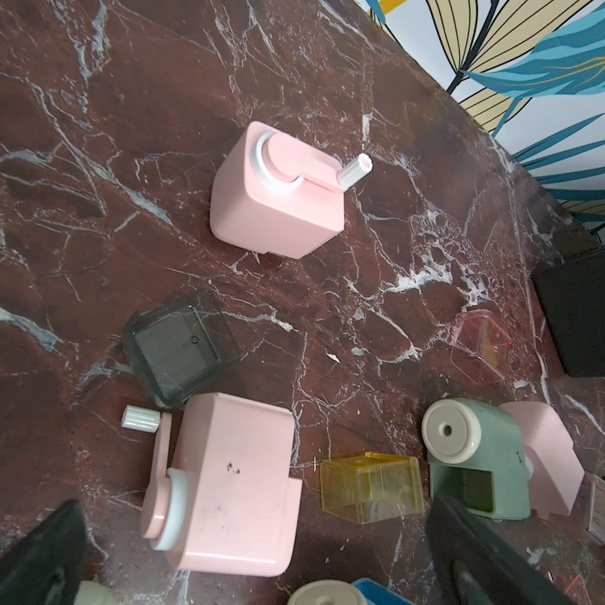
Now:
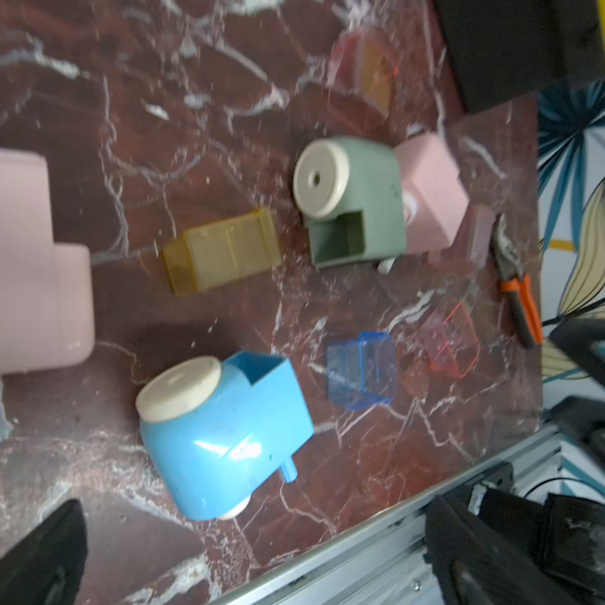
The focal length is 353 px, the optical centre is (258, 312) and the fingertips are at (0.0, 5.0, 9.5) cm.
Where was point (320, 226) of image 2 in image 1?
[442, 466]
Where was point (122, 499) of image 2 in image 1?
out of view
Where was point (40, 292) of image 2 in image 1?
[272, 515]
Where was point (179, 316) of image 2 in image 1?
[322, 529]
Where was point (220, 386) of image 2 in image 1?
out of view
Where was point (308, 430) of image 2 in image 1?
out of view
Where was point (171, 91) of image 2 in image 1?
[343, 344]
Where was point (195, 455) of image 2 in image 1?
out of view
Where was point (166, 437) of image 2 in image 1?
out of view
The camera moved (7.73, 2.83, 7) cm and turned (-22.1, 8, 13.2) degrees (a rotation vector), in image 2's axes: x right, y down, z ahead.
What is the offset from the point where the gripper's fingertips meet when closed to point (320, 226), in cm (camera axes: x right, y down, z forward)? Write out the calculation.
Match in image 1: (442, 466)
Lens distortion: small
With the camera's turn undone = (442, 466) rotated by (22.1, -8, -13.2) degrees = (386, 283)
Shift in x = 386 - 320 = 66 px
Pixels from centre = 386 - 258 = 128 px
Depth = (focal length * move right - pixels from centre * move ahead) / shift = (353 * 7.73 - 128 * 7) / 66 = (2728.69 - 896) / 66 = 1832.69 / 66 = 27.8 cm
Right of the camera ≈ 4.9 cm
Down from the camera ≈ -6.3 cm
From the fingertips = (right, down, depth) - fingertips = (4.9, -6.3, 27.8) - (0.0, 5.0, 9.5) = (4.9, -11.3, 18.3) cm
Between the fingers? no
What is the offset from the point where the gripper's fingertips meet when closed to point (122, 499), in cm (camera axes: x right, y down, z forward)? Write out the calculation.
Match in image 1: out of view, so can't triangulate
Depth by eye ≈ 20.3 cm
Right of the camera ≈ -7.8 cm
Down from the camera ≈ 10.1 cm
From the fingertips = (right, down, depth) - fingertips = (-7.8, 10.1, 20.3) - (0.0, 5.0, 9.5) = (-7.8, 5.1, 10.8) cm
Between the fingers? no
